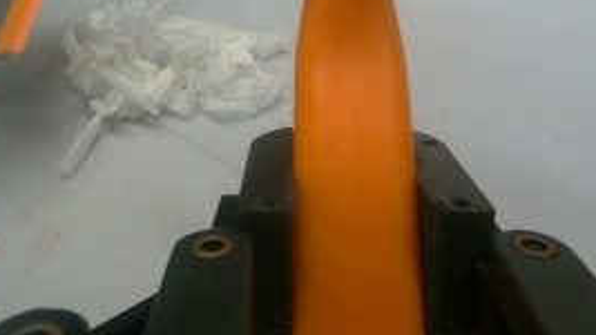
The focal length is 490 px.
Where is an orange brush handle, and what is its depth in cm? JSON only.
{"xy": [358, 302], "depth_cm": 7.8}
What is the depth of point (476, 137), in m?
0.236
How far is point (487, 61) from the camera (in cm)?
27.4
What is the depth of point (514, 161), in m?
0.221
